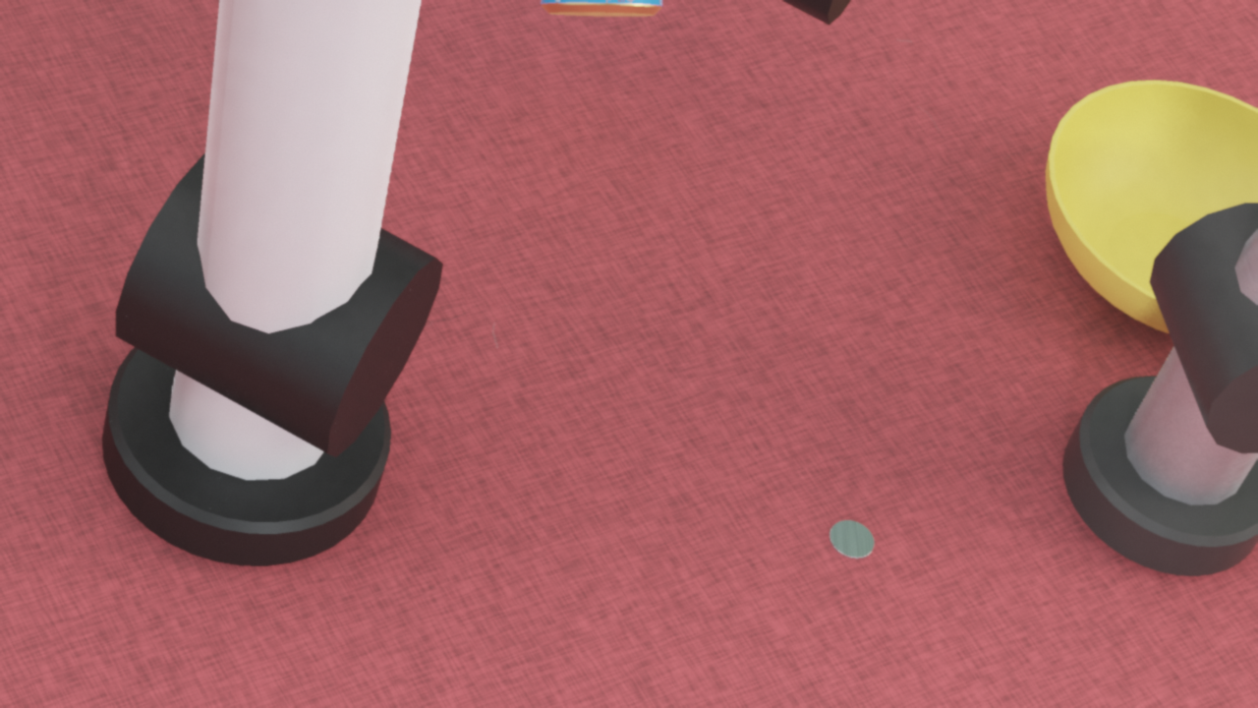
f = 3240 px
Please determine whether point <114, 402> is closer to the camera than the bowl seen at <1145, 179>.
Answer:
Yes
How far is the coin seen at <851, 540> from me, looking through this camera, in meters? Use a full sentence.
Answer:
In this image, the depth of the coin seen at <851, 540> is roughly 1.69 metres.
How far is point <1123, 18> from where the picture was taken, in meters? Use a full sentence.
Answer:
The distance from the camera to point <1123, 18> comes out to 2.01 metres.
